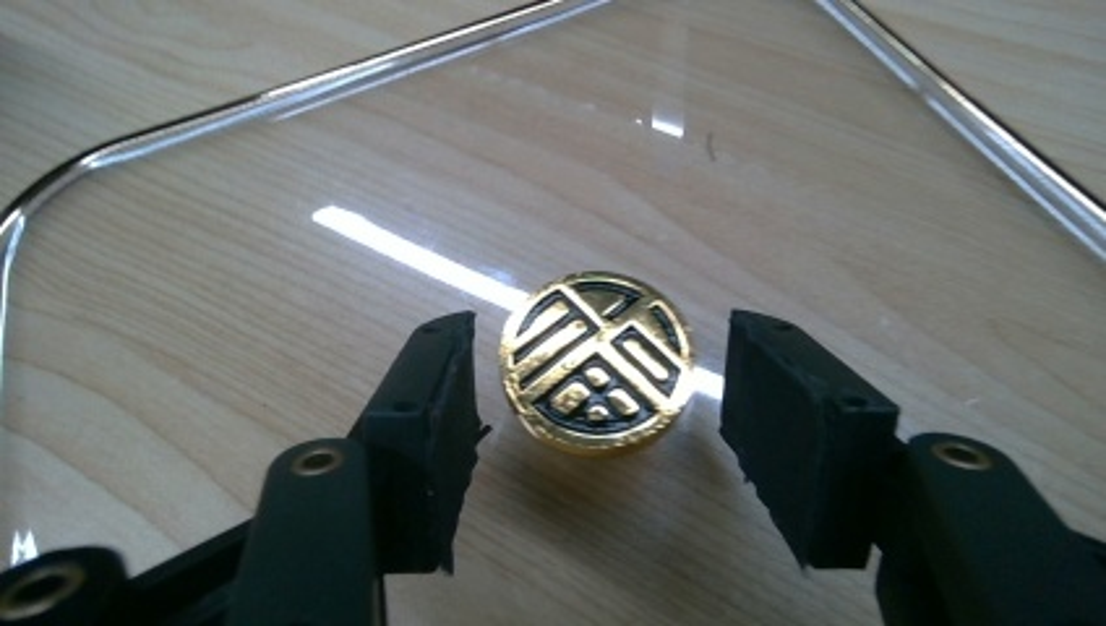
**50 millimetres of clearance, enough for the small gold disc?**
yep

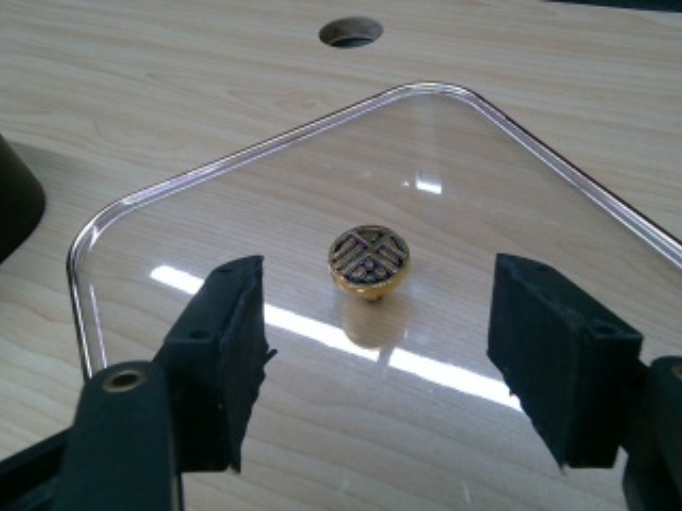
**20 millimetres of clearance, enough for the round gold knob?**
nope

